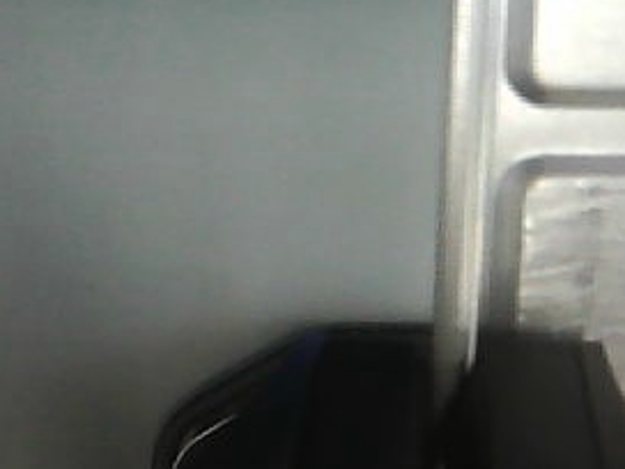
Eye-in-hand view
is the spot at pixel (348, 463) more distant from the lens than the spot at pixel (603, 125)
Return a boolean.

False

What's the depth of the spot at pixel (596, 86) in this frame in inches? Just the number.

4.7

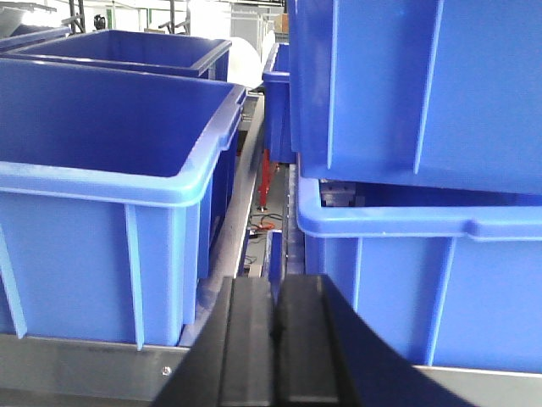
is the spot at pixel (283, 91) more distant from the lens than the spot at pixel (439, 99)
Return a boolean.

True

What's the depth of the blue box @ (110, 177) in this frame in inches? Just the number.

11.0

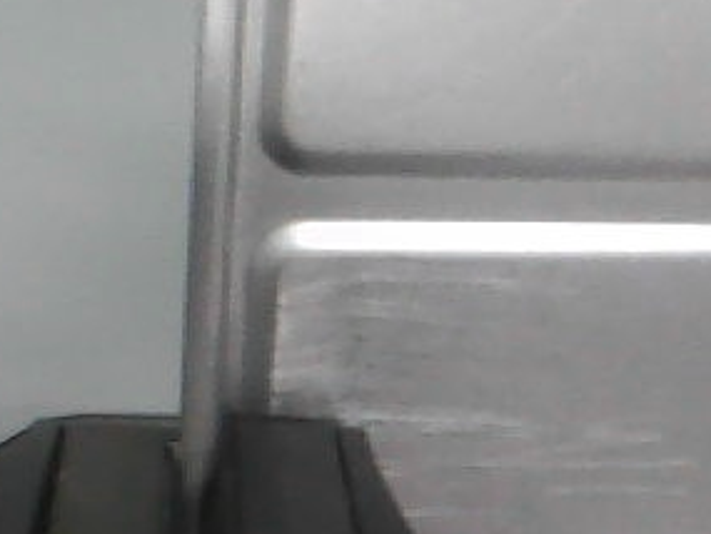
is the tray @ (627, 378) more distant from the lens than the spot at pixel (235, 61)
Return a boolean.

True

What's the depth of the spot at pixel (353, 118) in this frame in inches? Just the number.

5.1

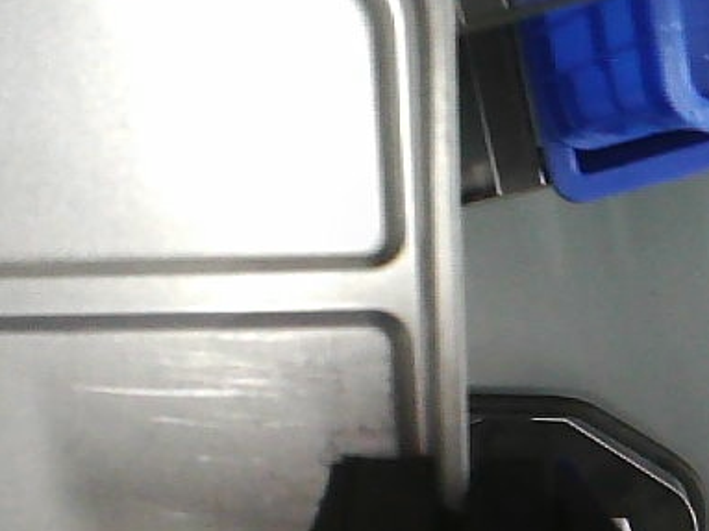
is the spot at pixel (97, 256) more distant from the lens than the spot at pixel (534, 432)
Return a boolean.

False

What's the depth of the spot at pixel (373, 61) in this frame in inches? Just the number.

4.8

